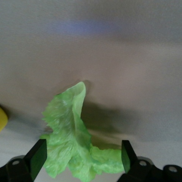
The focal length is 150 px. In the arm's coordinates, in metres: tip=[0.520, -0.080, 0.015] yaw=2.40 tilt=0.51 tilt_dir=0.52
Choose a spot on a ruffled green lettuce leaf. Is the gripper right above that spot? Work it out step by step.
Ruffled green lettuce leaf: pixel (71, 144)
Spot straight below the gripper: (85, 145)
Gap right in the image ≈ -0.018 m
Gap up in the image ≈ -0.008 m
Image right, in the arm's axes = (cos(yaw), sin(yaw)) = (cos(2.40), sin(2.40)) = (-0.737, 0.675)
Image up, in the arm's axes = (-sin(yaw), cos(yaw)) = (-0.675, -0.737)
Move = gap right × image right + gap up × image up = -0.018 × (-0.737, 0.675) + (-0.008) × (-0.675, -0.737) = (0.019, -0.006) m
Goal = tip + move = (0.520, -0.080) + (0.019, -0.006) = (0.539, -0.086) m
Distance to move = √(0.019² + (-0.006)²) = 0.01992 m
Lined up (within 0.02 m)? 0.01992 < 0.02, so yes
